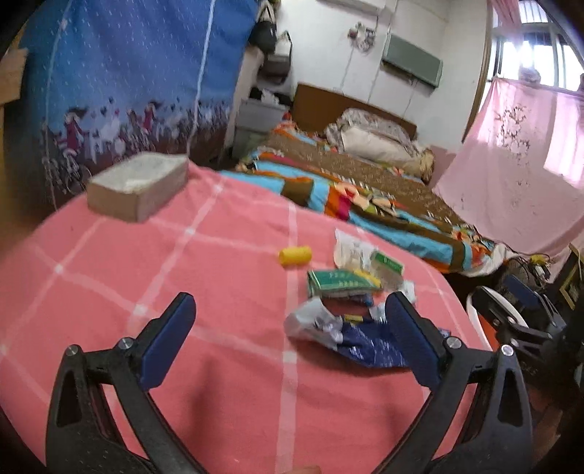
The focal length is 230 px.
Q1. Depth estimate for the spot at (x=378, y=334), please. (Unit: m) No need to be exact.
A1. approximately 0.15 m

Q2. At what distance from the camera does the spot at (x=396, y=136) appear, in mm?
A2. approximately 1737 mm

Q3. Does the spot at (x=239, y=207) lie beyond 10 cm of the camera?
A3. yes

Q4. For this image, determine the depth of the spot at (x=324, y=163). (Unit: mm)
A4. approximately 1179 mm

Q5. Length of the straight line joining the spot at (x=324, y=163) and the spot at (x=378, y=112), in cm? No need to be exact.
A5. approximately 147 cm

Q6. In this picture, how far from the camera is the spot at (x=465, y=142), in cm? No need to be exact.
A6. approximately 126 cm

